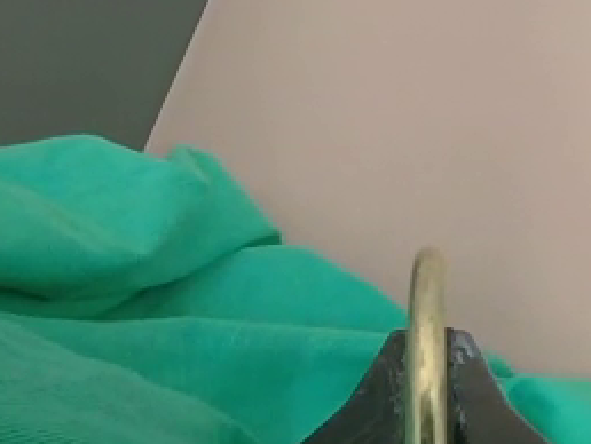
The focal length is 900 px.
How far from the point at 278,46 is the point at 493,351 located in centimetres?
17.8

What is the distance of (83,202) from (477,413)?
7.55 inches

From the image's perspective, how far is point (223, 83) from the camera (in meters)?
0.41

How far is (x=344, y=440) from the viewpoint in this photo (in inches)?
3.80

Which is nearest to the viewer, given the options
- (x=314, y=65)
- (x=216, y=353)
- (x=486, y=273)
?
(x=216, y=353)

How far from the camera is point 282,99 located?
1.331 ft

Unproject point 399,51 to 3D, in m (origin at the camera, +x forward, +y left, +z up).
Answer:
(0.409, -0.048, 0.078)

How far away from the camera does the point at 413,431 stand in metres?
0.10

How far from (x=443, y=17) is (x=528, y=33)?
0.04 m

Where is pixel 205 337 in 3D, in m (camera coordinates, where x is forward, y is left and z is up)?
(0.263, 0.025, -0.033)

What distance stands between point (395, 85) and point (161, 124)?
0.10 m

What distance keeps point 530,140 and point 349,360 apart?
0.525 ft

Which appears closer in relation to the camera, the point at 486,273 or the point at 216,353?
the point at 216,353

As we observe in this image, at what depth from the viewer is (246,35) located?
42.8 cm

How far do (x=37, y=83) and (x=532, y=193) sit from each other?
231 millimetres

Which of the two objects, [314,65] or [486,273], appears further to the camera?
[314,65]

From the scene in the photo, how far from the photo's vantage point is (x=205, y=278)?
0.30 m

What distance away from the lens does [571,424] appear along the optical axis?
258 mm

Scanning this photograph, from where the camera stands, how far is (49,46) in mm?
442

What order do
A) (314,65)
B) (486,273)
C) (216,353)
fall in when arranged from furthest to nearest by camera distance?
(314,65)
(486,273)
(216,353)

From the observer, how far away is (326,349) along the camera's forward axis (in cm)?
26.2

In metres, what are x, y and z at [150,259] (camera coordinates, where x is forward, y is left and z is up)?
(0.277, 0.042, -0.011)

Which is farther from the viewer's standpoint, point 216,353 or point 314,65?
point 314,65
